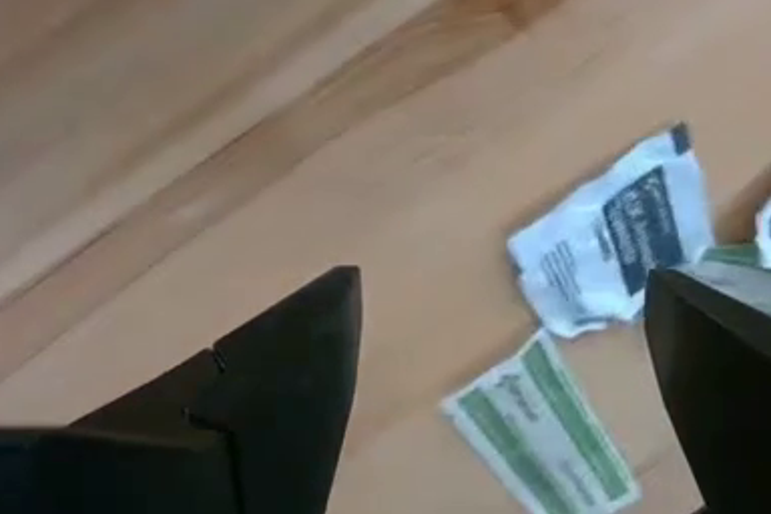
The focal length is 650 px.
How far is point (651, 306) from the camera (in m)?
0.100
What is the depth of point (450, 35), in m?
0.129
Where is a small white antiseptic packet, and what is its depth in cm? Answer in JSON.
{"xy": [521, 412], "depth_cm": 18.6}
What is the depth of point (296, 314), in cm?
8.3
